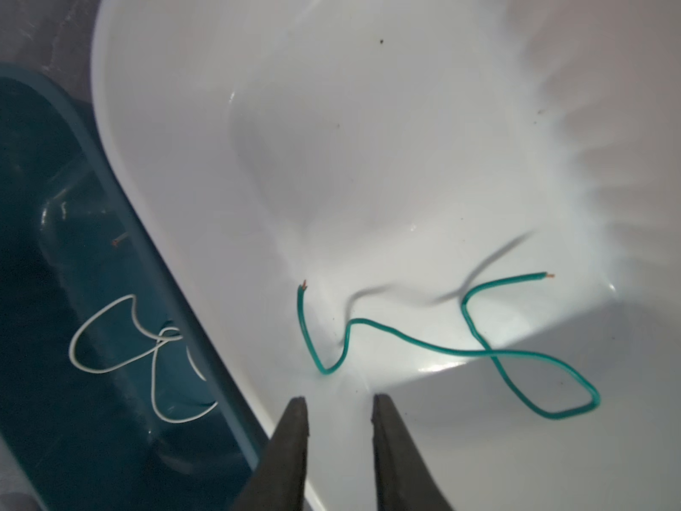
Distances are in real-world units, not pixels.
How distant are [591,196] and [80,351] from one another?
12.48 inches

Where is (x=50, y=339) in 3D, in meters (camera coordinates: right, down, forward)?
(-0.201, 0.054, 0.195)

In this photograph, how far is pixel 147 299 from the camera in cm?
19.8

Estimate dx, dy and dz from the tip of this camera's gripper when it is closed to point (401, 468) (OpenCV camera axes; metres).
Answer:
(0.016, -0.005, -0.029)

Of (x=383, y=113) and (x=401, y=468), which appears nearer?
(x=401, y=468)

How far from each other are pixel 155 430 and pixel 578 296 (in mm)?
289

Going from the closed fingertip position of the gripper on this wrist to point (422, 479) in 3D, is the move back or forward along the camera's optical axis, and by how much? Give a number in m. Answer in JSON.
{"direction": "back", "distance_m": 0.031}

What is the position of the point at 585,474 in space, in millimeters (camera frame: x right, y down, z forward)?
(93, 78, 113)

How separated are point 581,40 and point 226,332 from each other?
0.160m

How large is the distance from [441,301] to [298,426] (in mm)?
100

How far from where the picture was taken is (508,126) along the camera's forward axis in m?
0.128

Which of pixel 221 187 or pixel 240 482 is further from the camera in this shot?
pixel 240 482

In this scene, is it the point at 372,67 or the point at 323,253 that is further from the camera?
the point at 323,253

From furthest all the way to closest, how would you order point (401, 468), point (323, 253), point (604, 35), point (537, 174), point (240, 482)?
1. point (240, 482)
2. point (323, 253)
3. point (537, 174)
4. point (604, 35)
5. point (401, 468)

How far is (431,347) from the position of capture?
15.8cm

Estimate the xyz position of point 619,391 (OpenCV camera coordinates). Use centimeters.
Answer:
(11.6, 5.3, 12.3)

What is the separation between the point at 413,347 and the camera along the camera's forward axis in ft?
0.528

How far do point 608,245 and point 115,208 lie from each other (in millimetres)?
201

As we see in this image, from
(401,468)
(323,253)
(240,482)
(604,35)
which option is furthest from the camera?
(240,482)

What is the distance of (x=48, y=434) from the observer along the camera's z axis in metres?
0.180

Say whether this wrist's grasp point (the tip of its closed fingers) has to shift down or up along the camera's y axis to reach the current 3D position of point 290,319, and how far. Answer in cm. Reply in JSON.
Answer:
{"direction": "up", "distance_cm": 1.8}

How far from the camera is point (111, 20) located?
9.7 cm

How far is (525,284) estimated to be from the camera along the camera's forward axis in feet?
0.463

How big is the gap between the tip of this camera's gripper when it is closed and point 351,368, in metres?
0.076

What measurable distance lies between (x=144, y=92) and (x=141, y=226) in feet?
0.172

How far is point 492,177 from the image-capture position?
134mm

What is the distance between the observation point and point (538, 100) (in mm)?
118
